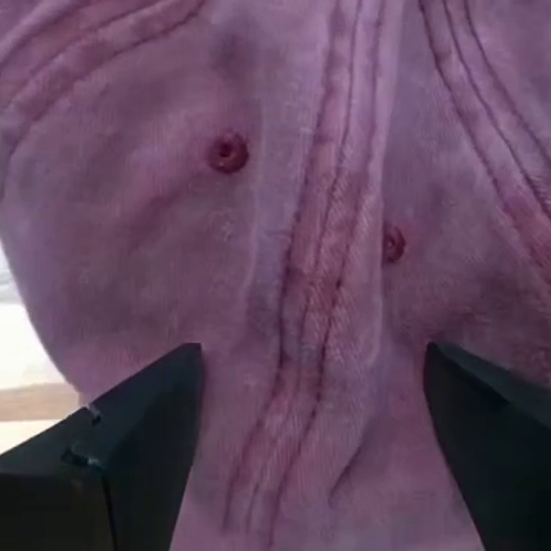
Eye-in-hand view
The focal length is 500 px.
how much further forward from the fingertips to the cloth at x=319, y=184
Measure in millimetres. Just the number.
14
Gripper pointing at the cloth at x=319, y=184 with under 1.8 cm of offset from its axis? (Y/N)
N
